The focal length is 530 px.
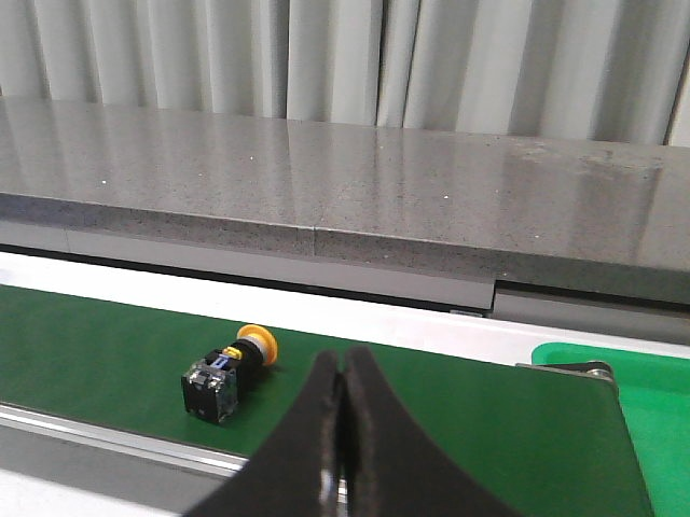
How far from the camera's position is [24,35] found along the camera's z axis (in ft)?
4.517

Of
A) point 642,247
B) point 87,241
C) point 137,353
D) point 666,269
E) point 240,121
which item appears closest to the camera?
point 137,353

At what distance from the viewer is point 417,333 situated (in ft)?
2.024

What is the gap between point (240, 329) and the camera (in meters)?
0.444

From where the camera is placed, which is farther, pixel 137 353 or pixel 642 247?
pixel 642 247

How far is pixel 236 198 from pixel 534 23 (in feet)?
2.357

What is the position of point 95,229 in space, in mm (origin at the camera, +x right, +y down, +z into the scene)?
(-333, -22, 724)

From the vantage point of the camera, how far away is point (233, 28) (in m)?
1.221

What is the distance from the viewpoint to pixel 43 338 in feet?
1.551

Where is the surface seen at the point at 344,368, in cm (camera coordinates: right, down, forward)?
(0.1, 2.3, 10.1)

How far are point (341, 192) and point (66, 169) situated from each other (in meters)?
0.432

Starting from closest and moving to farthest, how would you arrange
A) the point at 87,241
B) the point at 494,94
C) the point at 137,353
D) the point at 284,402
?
the point at 284,402 → the point at 137,353 → the point at 87,241 → the point at 494,94

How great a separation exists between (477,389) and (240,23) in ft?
3.511

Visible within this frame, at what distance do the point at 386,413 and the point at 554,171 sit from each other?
2.989 ft

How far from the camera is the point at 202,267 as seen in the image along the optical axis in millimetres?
718

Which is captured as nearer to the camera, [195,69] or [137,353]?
[137,353]

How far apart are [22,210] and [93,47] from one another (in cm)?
77.2

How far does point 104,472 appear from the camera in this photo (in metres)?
0.411

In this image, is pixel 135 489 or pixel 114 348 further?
pixel 114 348

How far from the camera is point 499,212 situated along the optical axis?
718 mm

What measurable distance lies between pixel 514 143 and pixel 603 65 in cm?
22.8

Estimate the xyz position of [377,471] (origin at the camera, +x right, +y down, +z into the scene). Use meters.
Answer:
(0.005, 0.029, 0.069)

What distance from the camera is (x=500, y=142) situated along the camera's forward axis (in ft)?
3.605
